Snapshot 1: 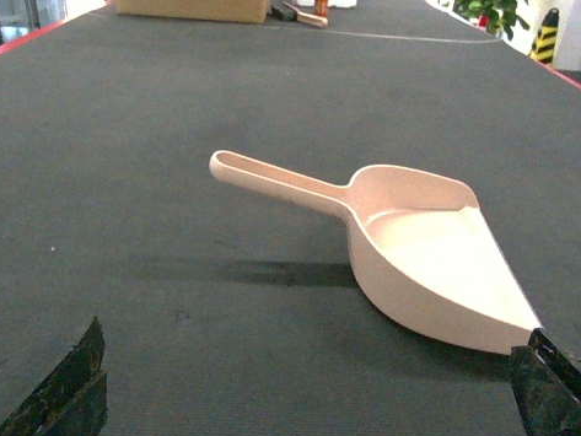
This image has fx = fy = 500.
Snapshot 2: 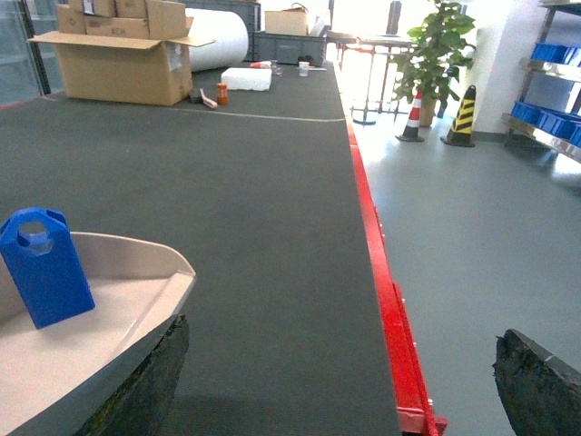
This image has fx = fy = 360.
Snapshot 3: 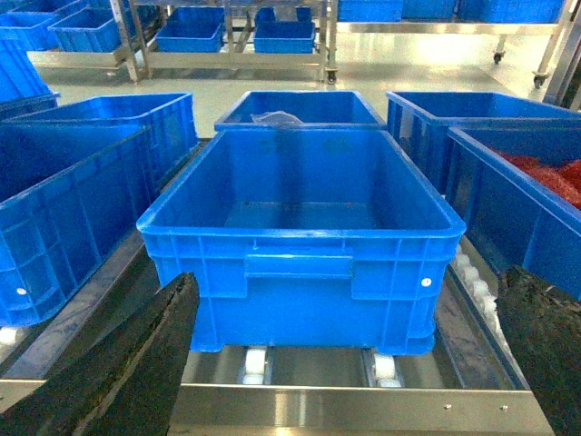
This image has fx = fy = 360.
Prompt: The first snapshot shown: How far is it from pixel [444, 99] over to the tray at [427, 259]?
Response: About 572 mm

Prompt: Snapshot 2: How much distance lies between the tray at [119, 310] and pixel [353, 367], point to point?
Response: About 269 mm

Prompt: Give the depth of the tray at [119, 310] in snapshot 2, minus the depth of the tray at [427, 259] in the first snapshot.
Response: -136 mm

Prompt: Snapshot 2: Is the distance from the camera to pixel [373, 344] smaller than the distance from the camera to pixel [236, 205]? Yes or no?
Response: Yes

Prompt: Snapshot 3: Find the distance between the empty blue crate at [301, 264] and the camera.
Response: About 340 mm

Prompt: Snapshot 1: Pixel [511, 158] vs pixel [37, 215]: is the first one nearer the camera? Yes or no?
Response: No

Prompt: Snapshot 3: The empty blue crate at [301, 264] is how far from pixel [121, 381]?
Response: About 275 mm

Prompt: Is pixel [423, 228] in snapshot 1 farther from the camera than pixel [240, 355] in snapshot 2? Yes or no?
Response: Yes

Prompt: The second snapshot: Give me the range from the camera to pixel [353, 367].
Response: About 434 mm

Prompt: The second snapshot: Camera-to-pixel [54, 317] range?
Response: About 310 mm

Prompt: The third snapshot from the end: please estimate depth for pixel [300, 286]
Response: About 426 mm

